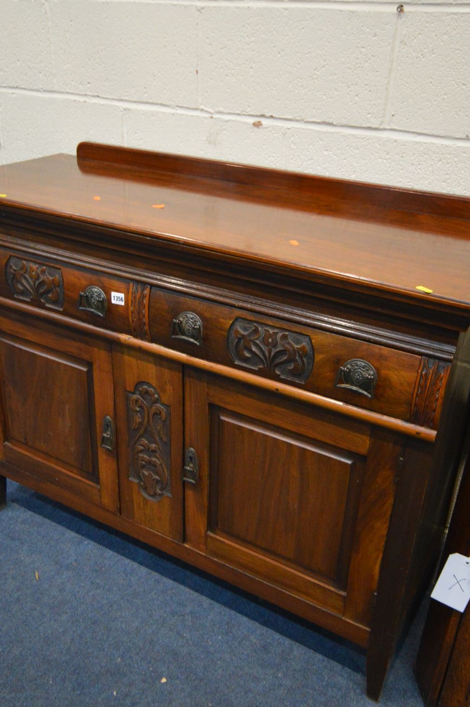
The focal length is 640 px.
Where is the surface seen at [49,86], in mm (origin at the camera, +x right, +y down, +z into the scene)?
(-501, -721, 1726)

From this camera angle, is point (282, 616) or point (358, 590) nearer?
point (358, 590)

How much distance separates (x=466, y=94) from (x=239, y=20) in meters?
0.51

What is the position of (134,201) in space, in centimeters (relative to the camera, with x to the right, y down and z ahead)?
(-21, -31, 132)

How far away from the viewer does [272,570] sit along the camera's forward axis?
1279mm

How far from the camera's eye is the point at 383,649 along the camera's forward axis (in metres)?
1.20

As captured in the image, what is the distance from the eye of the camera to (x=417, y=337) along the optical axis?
3.10 ft

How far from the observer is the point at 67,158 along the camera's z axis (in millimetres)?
1712

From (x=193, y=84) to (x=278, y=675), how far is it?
1.33 meters

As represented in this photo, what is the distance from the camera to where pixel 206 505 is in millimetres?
1311

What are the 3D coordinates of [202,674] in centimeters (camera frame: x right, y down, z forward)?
(-7, 67, 134)

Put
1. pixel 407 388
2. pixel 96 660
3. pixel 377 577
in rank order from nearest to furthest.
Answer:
pixel 407 388
pixel 377 577
pixel 96 660

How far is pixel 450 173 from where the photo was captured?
130cm

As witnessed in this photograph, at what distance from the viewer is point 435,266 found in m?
1.01

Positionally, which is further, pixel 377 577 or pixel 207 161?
pixel 207 161

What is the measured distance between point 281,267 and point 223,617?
2.92 ft

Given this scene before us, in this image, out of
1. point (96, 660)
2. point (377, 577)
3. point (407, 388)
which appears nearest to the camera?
point (407, 388)

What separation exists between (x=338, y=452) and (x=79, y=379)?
0.59 metres

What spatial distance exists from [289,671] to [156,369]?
0.71 m

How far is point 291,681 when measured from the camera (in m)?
1.33

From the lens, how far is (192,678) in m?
1.33

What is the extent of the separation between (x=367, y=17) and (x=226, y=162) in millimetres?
425

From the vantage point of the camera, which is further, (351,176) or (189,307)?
(351,176)
